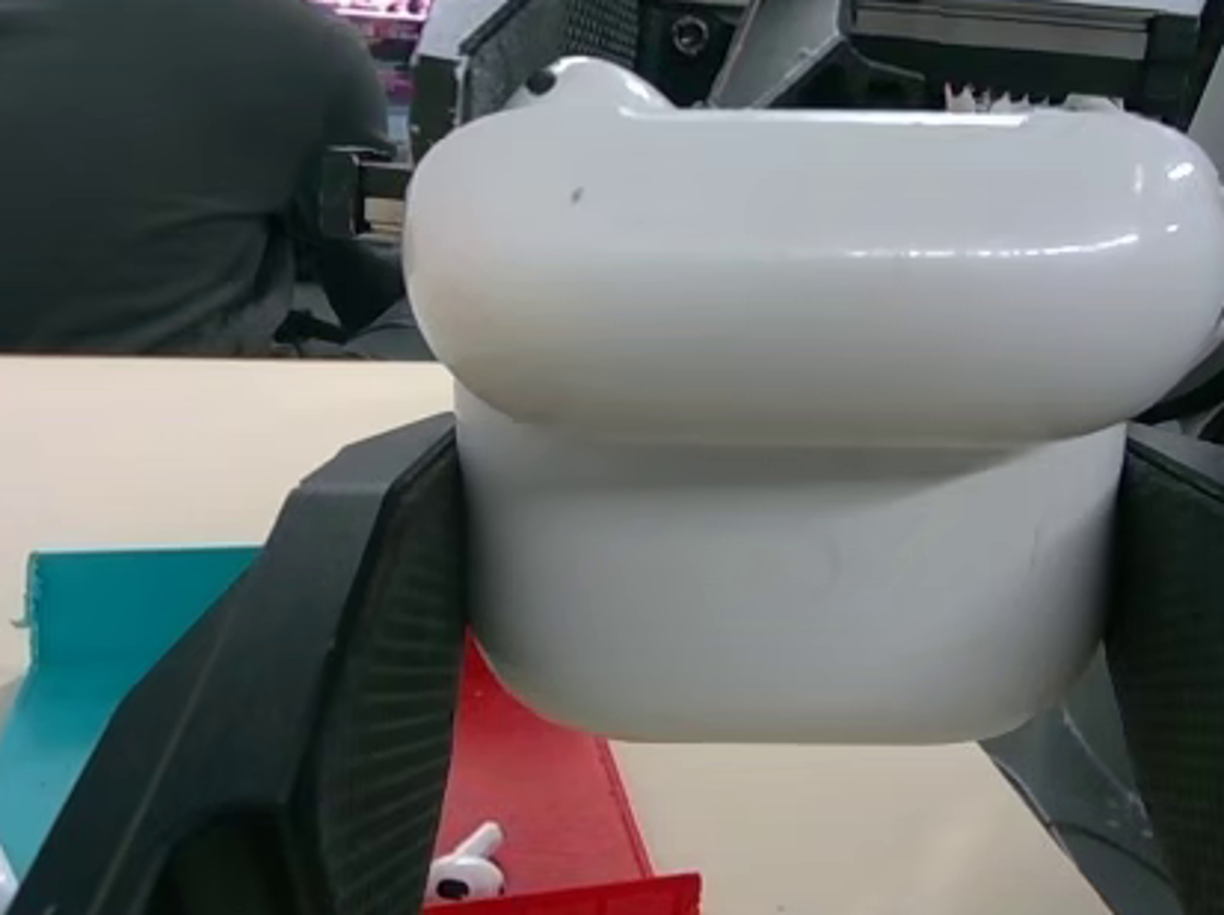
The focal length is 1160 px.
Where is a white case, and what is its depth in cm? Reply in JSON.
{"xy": [792, 410], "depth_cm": 7.7}
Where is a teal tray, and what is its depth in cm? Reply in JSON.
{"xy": [37, 700], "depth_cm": 36.4}
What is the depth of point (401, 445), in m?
0.089
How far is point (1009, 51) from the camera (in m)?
0.162
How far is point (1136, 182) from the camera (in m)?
0.075
